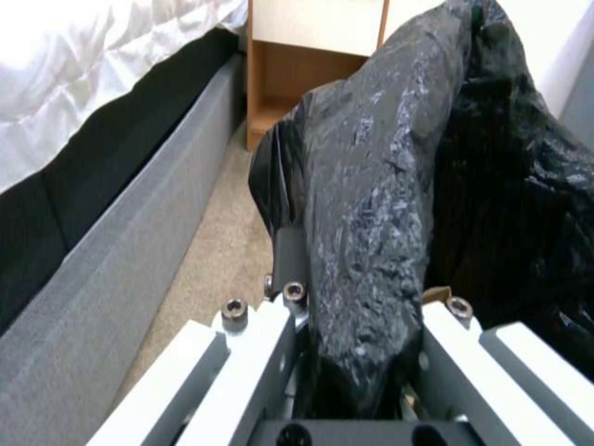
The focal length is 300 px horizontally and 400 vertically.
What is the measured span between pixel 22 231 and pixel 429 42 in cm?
38.0

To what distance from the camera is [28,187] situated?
11.83 inches

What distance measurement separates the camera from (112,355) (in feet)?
1.438

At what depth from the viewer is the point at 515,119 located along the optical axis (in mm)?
165

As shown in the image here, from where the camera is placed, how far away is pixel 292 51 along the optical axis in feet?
3.953

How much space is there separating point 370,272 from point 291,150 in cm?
7.5

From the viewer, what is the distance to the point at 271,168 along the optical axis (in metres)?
0.153

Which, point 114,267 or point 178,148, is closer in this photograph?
point 114,267

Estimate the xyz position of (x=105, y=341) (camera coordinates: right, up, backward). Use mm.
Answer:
(-266, -125, -417)

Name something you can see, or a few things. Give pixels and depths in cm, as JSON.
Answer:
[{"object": "black bag", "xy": [370, 204], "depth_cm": 9.1}]

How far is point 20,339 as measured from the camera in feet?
0.987

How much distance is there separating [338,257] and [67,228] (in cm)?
40.0

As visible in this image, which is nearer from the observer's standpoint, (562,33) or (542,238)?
(542,238)

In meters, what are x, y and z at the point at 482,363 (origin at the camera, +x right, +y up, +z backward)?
(0.045, -0.026, -0.073)

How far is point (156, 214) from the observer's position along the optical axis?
525mm

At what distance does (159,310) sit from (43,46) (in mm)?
417

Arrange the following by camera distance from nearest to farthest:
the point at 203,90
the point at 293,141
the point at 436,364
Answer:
the point at 436,364
the point at 293,141
the point at 203,90

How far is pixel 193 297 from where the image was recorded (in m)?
0.614
